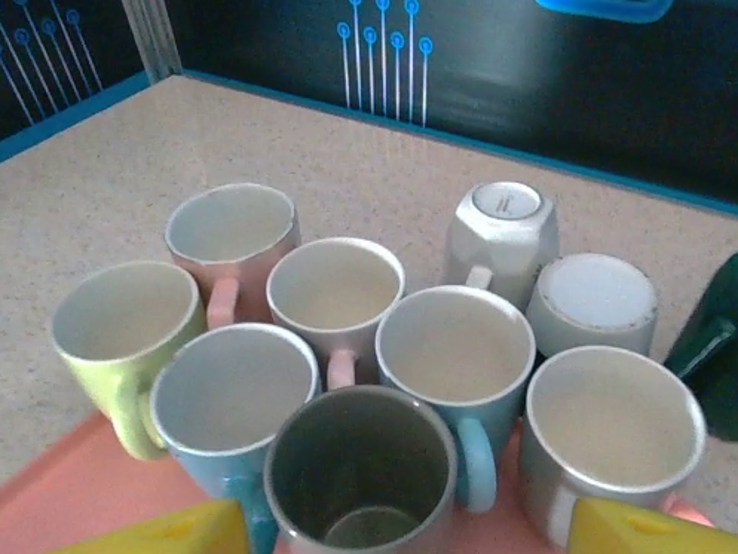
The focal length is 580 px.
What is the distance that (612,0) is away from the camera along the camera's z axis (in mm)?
531

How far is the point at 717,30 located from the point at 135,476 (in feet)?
1.898

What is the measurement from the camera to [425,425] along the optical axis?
0.255 meters

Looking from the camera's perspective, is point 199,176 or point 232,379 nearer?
point 232,379

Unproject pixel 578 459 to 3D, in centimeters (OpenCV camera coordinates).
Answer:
(10.0, 8.7, 26.8)

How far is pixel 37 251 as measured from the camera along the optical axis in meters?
0.557

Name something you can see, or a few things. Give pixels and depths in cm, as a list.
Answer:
- grey mug (363, 507): 32.0 cm

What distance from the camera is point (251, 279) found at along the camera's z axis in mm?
352

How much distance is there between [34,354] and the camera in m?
0.458

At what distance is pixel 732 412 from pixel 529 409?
0.171 meters

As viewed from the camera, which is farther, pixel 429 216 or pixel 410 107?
pixel 410 107

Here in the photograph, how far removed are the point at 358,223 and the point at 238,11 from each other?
400mm

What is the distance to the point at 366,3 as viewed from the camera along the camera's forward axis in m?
0.671

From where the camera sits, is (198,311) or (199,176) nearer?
(198,311)

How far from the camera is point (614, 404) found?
281 mm

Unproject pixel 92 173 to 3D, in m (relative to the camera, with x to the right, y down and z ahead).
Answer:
(-0.303, -0.114, 0.660)

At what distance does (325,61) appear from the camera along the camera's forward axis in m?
0.749

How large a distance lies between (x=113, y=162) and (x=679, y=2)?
1.946 feet
